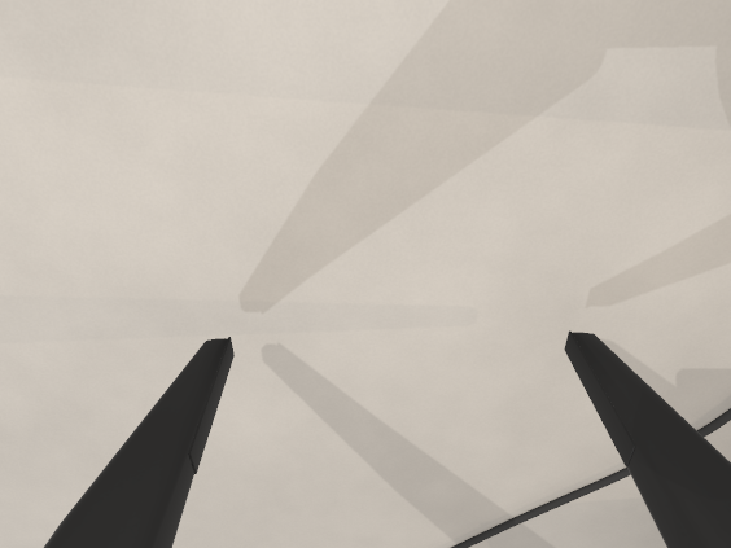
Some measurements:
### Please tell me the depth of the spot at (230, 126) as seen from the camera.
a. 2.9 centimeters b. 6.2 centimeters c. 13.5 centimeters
c

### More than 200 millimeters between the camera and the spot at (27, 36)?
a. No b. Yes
a

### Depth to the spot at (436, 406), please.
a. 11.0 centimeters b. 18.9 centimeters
b

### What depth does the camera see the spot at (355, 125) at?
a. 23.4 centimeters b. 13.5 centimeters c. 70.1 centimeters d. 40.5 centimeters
b

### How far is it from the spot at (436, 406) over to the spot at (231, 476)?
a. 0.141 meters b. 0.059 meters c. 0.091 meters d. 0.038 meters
c

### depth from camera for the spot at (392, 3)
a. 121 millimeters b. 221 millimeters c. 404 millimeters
a

